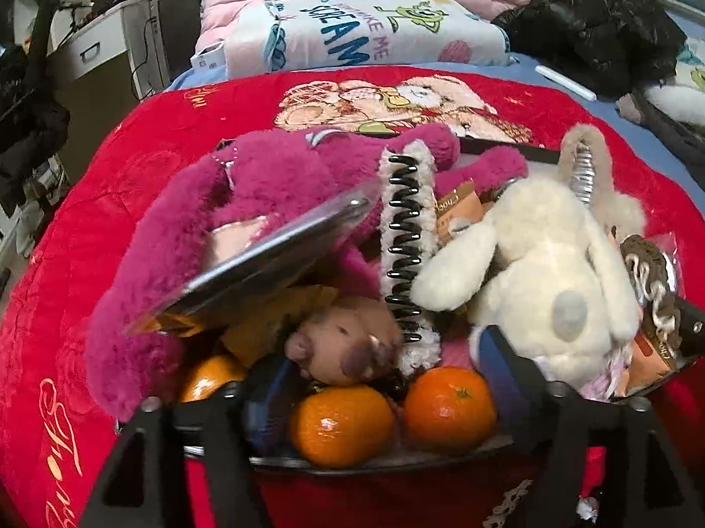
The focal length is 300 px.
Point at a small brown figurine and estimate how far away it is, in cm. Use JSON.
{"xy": [350, 343], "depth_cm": 9.7}
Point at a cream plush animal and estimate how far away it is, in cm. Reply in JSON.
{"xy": [562, 298], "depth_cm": 9.8}
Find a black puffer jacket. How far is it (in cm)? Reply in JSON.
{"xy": [573, 20], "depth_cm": 44.9}
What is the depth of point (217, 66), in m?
0.471
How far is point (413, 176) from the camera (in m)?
0.154
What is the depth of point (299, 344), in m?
0.095
